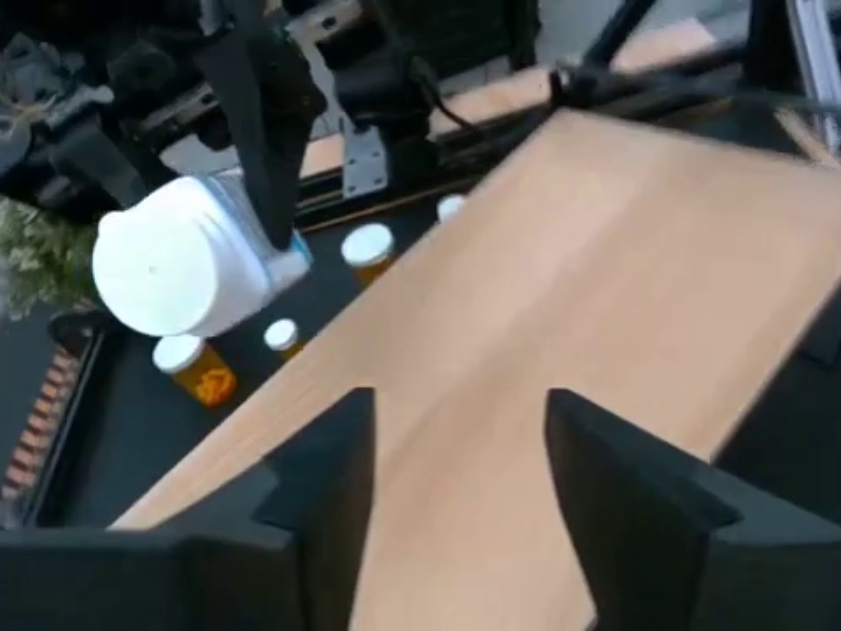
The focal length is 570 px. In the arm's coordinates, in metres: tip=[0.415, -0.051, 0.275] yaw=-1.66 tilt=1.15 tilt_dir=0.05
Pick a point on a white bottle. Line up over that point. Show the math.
White bottle: pixel (193, 270)
Going straight down, the gripper lands at: (548, 623)
Error right in the image: about -0.092 m
Error up in the image: about 0.088 m
Image right, in the arm's axes = (cos(yaw), sin(yaw)) = (cos(-1.66), sin(-1.66)) = (-0.089, -0.996)
Image up, in the arm's axes = (-sin(yaw), cos(yaw)) = (0.996, -0.089)
Move = error right * image right + error up * image up = -0.092 * (-0.089, -0.996) + 0.088 * (0.996, -0.089) = (0.096, 0.084) m
Target = tip + move = (0.415, -0.051) + (0.096, 0.084) = (0.511, 0.033) m
Distance to move = sqrt(0.096^2 + 0.084^2) = 0.128 m
Lined up to begin with (within 0.02 m)? 0.128 >= 0.02, so no
